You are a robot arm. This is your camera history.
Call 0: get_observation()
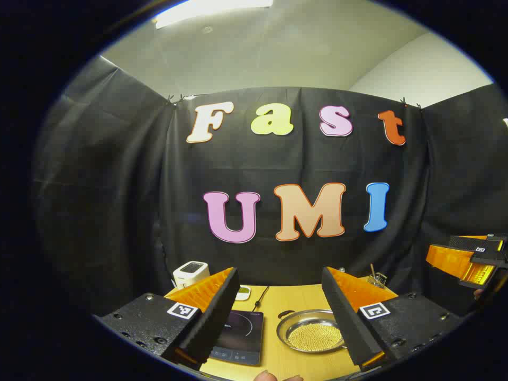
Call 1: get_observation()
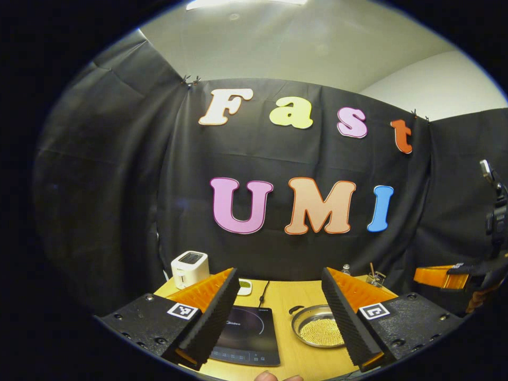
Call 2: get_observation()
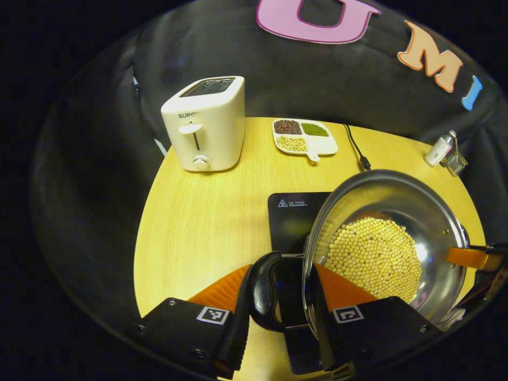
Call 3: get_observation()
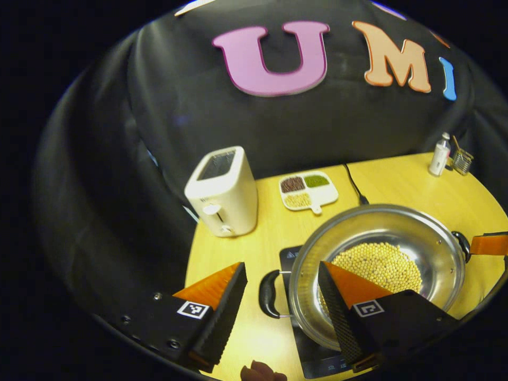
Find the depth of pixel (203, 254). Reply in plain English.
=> It's roughly 0.363 m from the lens.
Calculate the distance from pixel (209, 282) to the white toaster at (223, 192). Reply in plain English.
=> Close to 0.224 m.
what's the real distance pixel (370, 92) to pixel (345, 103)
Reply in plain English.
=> I get 0.099 m.
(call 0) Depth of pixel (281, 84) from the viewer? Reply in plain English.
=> Pixel (281, 84) sits about 1.795 m away.
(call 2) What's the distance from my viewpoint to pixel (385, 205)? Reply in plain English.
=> Pixel (385, 205) sits about 0.174 m away.
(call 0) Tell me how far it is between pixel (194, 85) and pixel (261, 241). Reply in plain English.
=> It comes to 2.222 m.
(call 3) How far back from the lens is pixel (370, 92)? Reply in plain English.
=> 0.323 m from the camera.
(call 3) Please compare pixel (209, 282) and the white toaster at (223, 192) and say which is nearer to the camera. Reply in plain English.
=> That's pixel (209, 282).
